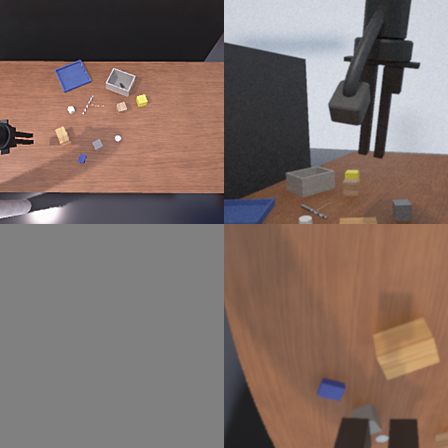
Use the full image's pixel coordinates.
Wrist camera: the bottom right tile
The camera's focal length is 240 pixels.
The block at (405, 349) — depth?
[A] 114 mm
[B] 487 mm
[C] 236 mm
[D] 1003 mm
C
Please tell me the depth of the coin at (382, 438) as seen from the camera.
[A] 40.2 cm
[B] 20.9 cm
A
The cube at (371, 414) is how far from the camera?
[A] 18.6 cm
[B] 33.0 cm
B
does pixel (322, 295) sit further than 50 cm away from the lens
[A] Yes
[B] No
B
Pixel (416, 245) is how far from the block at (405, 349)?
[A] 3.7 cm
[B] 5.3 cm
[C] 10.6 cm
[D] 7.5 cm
C
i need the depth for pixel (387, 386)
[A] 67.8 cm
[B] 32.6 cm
B
